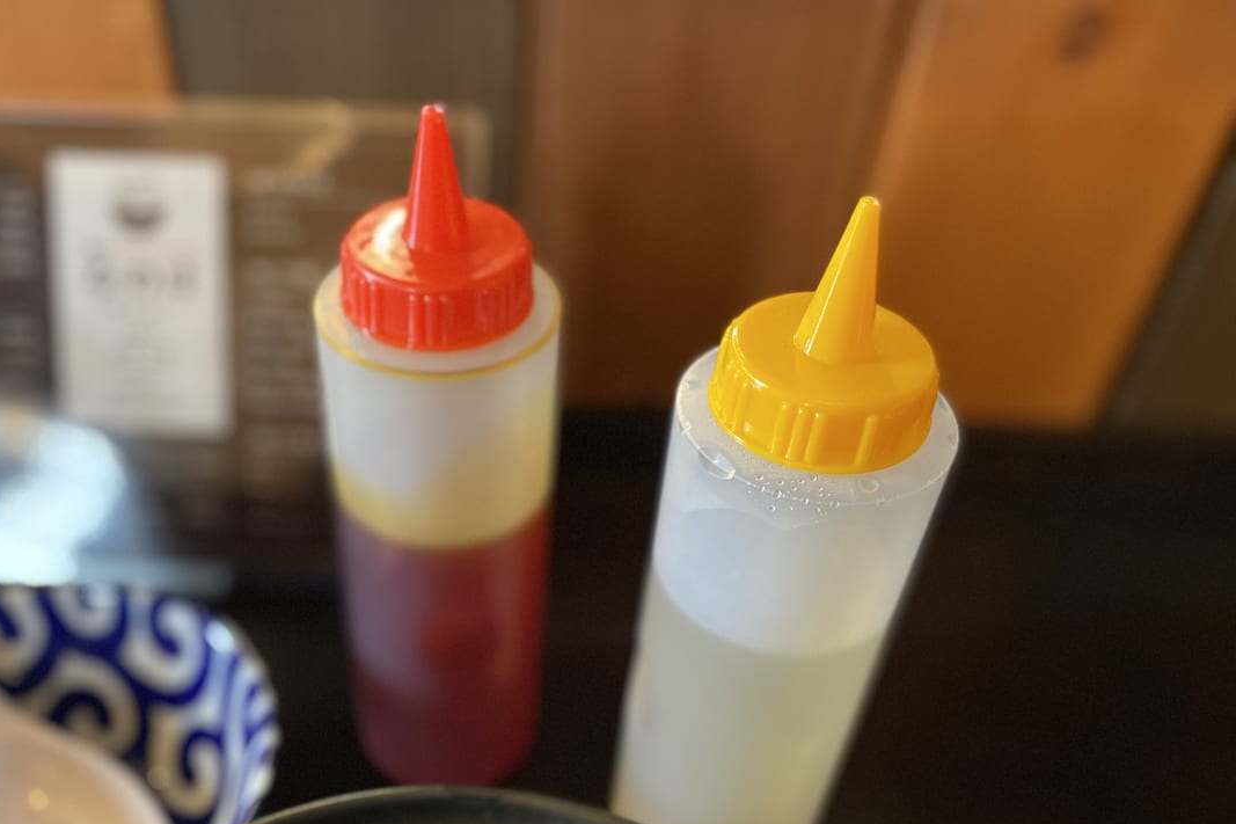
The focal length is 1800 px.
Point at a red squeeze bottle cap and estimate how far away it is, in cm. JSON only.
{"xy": [436, 259], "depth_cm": 49.2}
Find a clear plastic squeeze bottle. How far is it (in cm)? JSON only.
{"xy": [776, 560], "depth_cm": 47.6}
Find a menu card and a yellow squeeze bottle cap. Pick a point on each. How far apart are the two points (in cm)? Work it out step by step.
Menu card: at (81, 328), depth ≈ 68.7 cm
Yellow squeeze bottle cap: at (828, 370), depth ≈ 45.1 cm
Gap in the image plane ≈ 24.5 cm
Depth gap = 68.7 - 45.1 = 23.6 cm
Distance = √(gap in the image plane² + depth gap²) = √(24.5² + 23.6²) = 34.0 cm
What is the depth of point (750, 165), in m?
0.672
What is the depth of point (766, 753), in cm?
52.9
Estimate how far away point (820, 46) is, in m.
0.633
